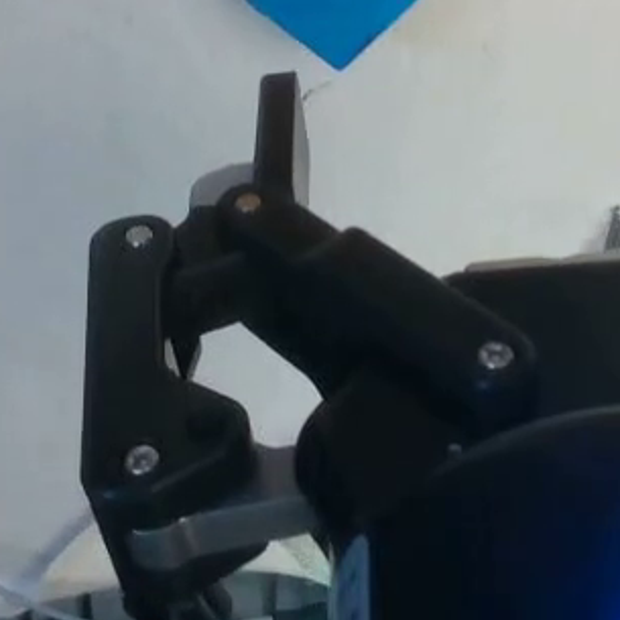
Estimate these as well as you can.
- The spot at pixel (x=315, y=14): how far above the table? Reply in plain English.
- Its height is 5.1 cm.
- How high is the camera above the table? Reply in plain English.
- It's 46.1 cm up.
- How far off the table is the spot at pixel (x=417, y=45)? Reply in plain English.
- Its height is 0.0 cm.
